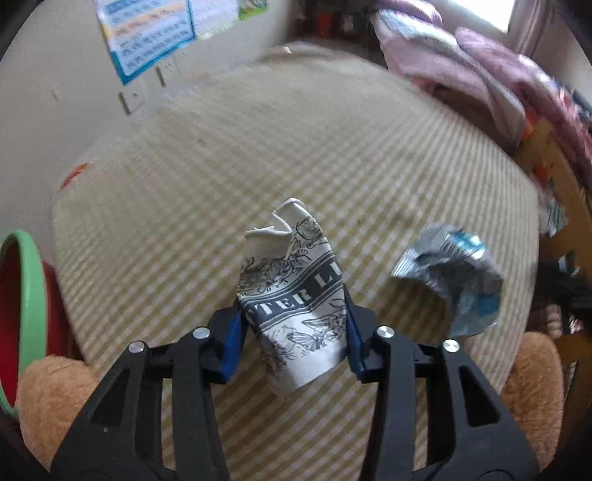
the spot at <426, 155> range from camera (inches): 8
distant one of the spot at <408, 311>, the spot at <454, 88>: spot at <454, 88>
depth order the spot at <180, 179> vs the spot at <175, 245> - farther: spot at <180, 179>
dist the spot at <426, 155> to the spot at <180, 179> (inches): 10
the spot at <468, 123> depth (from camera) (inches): 10
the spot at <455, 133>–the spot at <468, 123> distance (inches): 3
